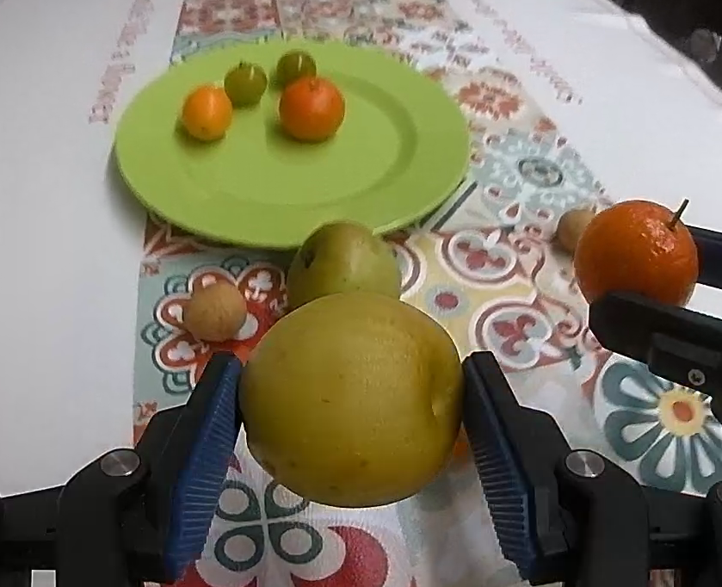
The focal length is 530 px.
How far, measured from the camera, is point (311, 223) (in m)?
0.261

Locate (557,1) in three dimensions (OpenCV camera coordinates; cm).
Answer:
(26.2, -37.4, 58.2)

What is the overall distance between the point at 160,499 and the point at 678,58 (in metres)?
0.682

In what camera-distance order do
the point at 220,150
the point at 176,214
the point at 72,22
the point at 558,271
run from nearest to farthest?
1. the point at 176,214
2. the point at 558,271
3. the point at 220,150
4. the point at 72,22

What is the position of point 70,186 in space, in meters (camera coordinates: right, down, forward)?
(-0.180, -0.062, 0.287)

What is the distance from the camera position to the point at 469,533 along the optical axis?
189mm

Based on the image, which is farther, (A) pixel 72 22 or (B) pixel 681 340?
(A) pixel 72 22

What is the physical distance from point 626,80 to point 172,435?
20.67 inches

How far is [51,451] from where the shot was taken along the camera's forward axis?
0.188 m

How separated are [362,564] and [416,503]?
32 mm

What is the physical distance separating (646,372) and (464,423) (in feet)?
0.575

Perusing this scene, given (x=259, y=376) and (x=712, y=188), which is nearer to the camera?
(x=259, y=376)

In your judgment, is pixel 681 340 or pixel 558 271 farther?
pixel 558 271

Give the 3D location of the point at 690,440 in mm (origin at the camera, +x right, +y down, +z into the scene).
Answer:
(159, 76, 215)

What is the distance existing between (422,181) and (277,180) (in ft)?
0.270

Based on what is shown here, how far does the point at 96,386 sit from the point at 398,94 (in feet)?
0.881

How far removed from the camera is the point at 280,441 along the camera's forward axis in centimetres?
10.0

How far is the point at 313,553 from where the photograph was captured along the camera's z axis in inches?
7.08

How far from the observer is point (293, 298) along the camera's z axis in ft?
0.716

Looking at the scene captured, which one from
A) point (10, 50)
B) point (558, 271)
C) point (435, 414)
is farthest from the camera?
point (10, 50)

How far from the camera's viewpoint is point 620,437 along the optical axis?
0.217 m

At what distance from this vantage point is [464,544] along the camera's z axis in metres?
0.186

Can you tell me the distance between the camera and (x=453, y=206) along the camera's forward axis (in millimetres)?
303
